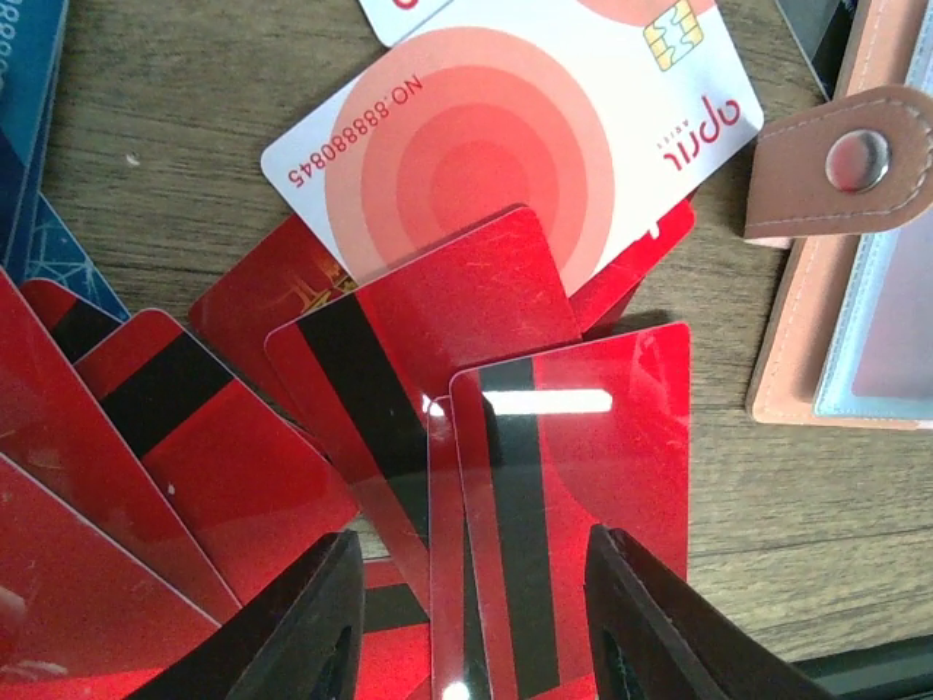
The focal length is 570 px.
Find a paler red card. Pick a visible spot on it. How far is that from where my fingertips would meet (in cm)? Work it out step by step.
Where the fingertips would meet: at (476, 563), depth ≈ 9.5 cm
Paler red card: at (56, 433), depth ≈ 8.6 cm
Ahead = object depth - fingertip depth = 8.6 - 9.5 = -0.9 cm
Right of the fingertips ≈ -6.4 cm
Down from the fingertips ≈ -2.3 cm
Distance = √(ahead² + right² + down²) = √((-0.9)² + (-6.4)² + (-2.3)²) = 6.9 cm
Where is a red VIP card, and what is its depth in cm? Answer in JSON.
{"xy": [575, 433], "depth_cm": 12.0}
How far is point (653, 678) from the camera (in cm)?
6.4
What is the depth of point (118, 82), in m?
0.08
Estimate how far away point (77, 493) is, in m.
0.09
